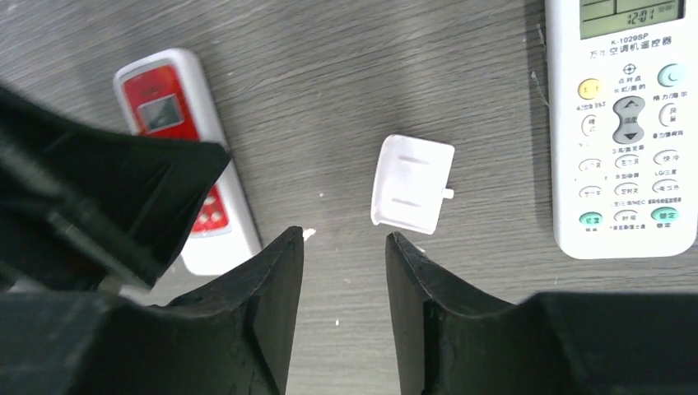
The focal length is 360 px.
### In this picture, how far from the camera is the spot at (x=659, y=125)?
13.2 centimeters from the camera.

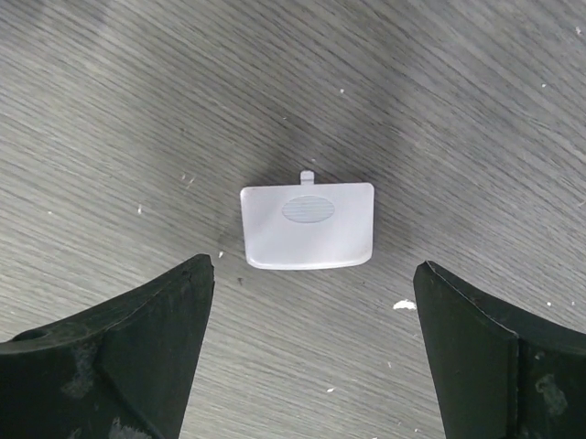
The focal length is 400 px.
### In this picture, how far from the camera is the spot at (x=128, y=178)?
14.7 centimeters from the camera.

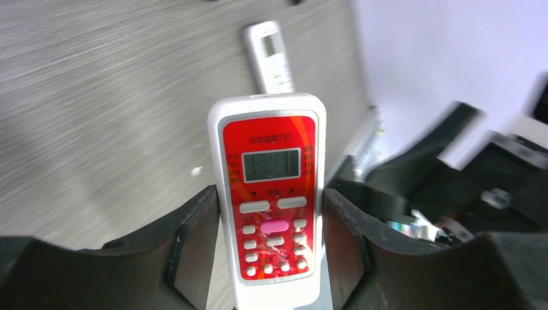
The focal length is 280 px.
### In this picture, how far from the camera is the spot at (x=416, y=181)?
24.9 centimeters from the camera.

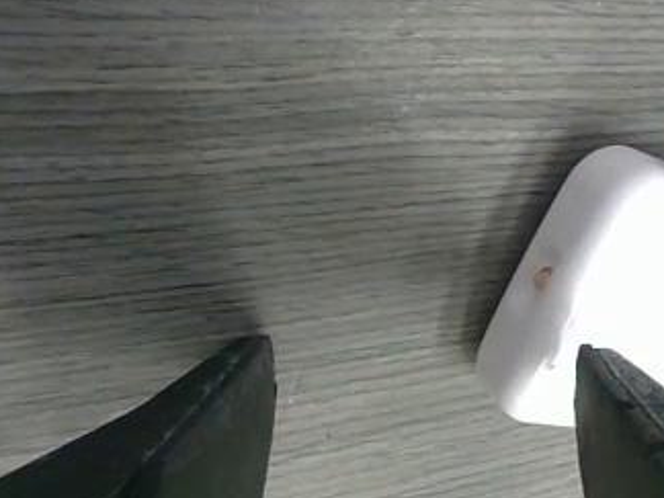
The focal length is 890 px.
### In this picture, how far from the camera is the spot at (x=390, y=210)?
14.9 centimeters from the camera.

